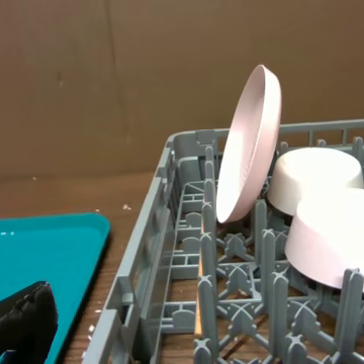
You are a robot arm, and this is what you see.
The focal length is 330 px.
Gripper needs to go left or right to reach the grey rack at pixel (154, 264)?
left

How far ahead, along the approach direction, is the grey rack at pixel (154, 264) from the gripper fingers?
166 mm

